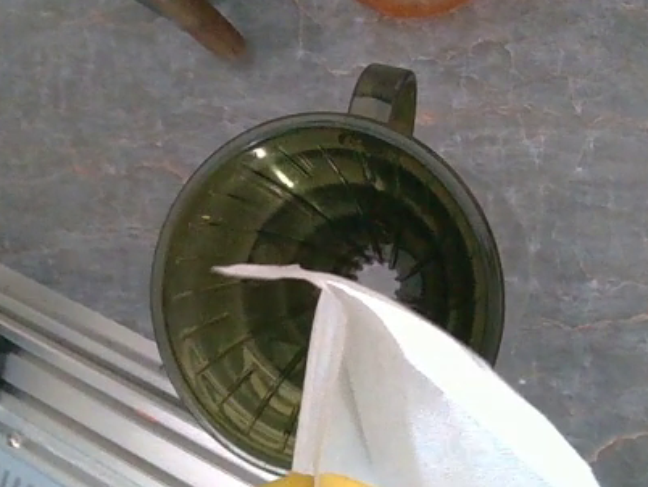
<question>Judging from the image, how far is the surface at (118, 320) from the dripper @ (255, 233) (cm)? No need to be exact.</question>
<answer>24cm</answer>
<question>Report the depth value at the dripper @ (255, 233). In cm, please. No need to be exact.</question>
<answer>22cm</answer>
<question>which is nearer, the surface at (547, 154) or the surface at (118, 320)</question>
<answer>The surface at (547, 154)</answer>
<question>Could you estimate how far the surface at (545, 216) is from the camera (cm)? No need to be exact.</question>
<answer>34cm</answer>
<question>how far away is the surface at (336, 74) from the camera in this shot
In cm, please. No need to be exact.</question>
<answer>37cm</answer>
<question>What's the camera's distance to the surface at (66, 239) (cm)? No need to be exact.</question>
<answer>43cm</answer>
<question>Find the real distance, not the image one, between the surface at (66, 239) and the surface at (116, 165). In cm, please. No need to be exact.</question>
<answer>7cm</answer>
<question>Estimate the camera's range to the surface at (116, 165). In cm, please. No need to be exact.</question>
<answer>42cm</answer>
